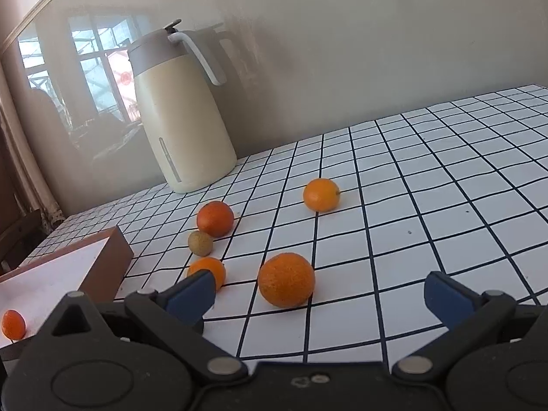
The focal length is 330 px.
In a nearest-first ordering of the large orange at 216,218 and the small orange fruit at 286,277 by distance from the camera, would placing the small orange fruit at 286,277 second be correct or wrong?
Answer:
wrong
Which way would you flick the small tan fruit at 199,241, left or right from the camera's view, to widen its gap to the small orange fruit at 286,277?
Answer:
left
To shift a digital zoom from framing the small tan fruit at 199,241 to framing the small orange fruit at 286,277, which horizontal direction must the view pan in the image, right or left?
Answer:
right
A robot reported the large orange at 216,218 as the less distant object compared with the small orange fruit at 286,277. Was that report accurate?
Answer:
no
